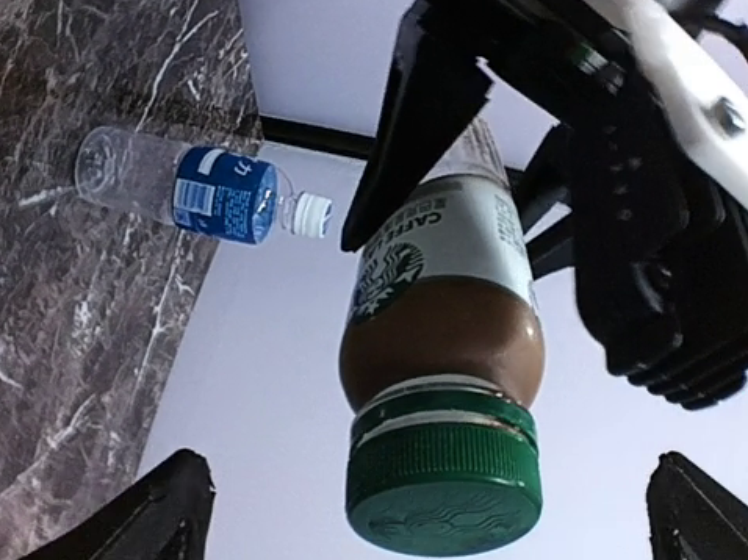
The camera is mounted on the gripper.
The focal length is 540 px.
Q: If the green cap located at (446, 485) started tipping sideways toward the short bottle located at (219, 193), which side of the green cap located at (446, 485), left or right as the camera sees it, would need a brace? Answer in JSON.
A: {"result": "left"}
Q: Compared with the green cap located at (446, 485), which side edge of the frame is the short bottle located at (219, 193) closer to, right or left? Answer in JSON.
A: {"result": "left"}
